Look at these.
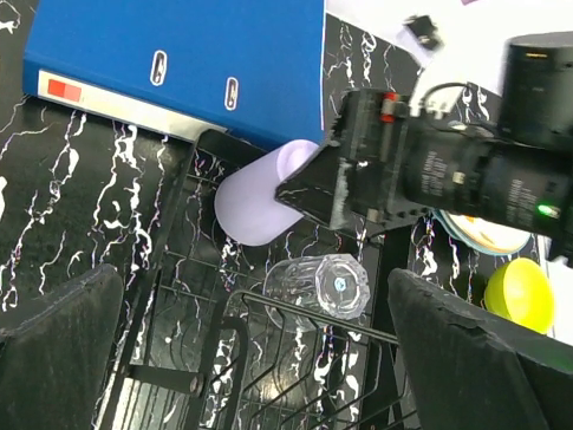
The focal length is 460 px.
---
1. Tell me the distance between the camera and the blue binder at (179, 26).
From where the picture was taken, the blue binder at (179, 26) is about 19.0 inches away.
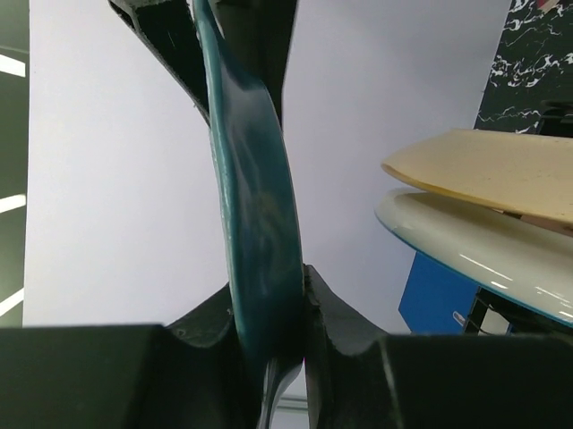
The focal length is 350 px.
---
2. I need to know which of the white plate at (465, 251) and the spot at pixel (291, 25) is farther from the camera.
Comparing how far the white plate at (465, 251) and the spot at pixel (291, 25) are from the camera, the farther is the spot at pixel (291, 25).
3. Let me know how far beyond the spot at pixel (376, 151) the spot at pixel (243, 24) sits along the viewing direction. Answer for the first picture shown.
The spot at pixel (243, 24) is more remote from the camera than the spot at pixel (376, 151) by 7.7 inches.
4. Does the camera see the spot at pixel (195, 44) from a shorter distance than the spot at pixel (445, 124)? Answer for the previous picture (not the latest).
No
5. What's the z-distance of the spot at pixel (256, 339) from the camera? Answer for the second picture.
Measured from the camera, the spot at pixel (256, 339) is 3.3 inches away.
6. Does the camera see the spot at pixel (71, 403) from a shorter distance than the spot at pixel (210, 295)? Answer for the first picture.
Yes
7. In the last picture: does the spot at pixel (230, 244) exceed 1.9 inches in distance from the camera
Yes
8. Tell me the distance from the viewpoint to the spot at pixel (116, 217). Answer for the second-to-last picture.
Relative to the camera, the spot at pixel (116, 217) sits at a depth of 18.6 inches.
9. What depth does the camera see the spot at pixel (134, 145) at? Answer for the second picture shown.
The spot at pixel (134, 145) has a depth from the camera of 27.9 inches.
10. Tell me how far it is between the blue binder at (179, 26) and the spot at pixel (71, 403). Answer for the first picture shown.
Measured point to point, the blue binder at (179, 26) and the spot at pixel (71, 403) are 17.8 inches apart.
